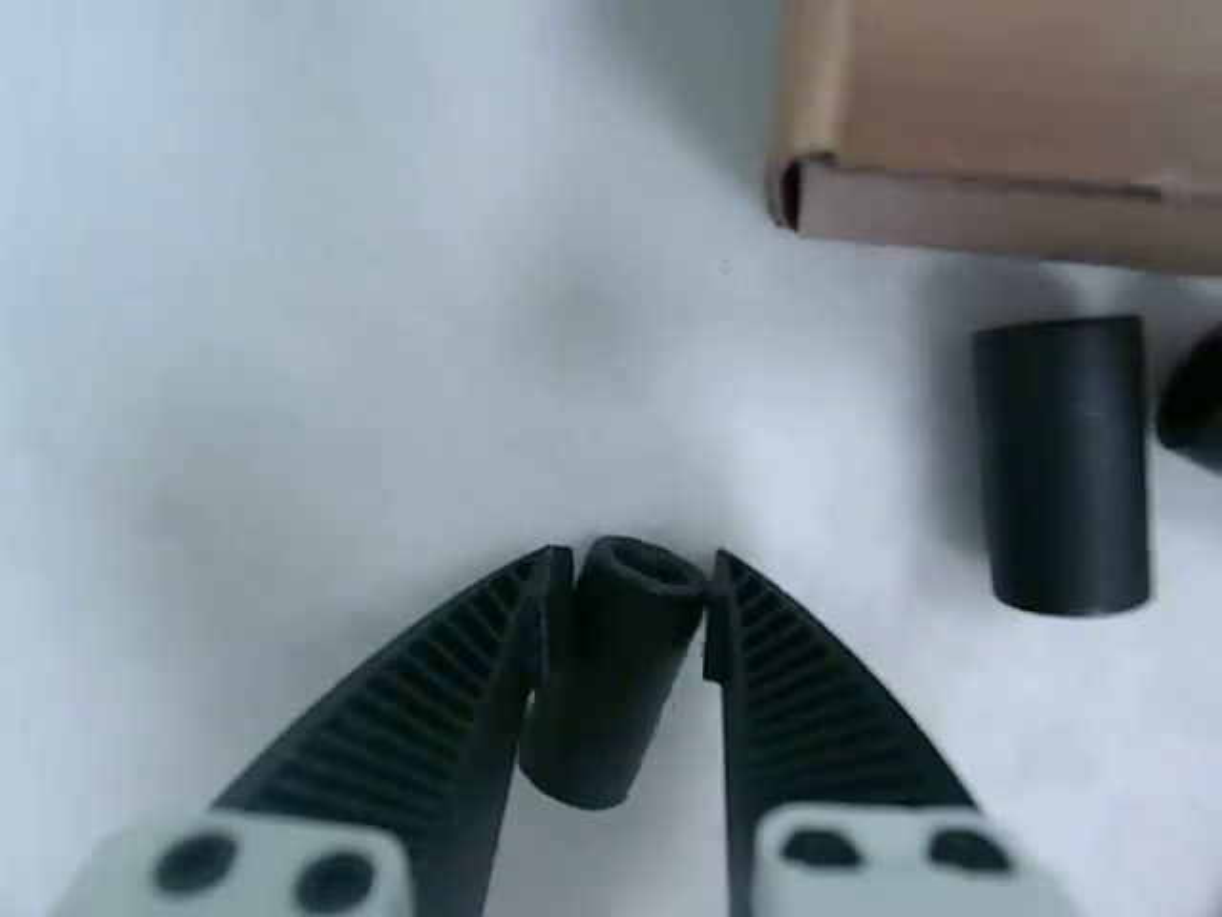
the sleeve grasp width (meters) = 0.017
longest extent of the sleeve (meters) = 0.045
